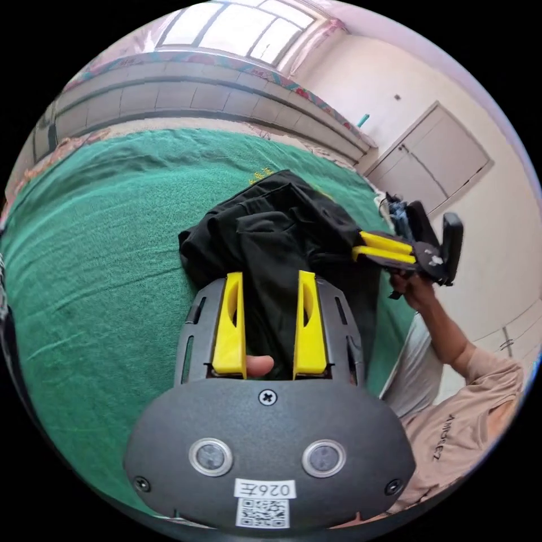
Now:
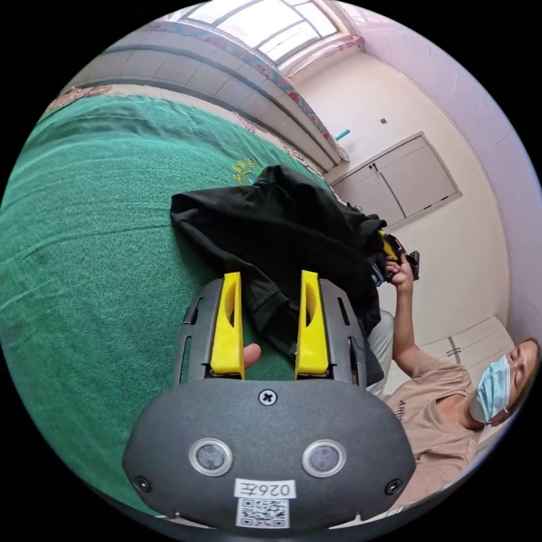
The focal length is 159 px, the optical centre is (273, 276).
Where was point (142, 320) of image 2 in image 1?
[162, 368]
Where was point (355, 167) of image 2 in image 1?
[385, 152]
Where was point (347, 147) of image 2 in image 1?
[371, 132]
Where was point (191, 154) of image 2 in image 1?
[199, 180]
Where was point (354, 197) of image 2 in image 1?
[392, 185]
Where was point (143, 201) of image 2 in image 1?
[152, 246]
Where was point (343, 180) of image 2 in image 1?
[376, 168]
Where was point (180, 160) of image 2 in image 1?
[188, 189]
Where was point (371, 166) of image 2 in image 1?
[400, 147]
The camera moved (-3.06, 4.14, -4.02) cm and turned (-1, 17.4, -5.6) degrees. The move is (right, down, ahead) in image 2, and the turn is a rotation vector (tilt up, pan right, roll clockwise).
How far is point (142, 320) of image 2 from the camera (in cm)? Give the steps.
In image 1: (162, 368)
Lens distortion: too large to triangulate
Estimated depth ≈ 13.4 cm
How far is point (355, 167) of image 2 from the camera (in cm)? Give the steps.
In image 1: (385, 152)
Lens distortion: too large to triangulate
Estimated depth ≈ 206.9 cm
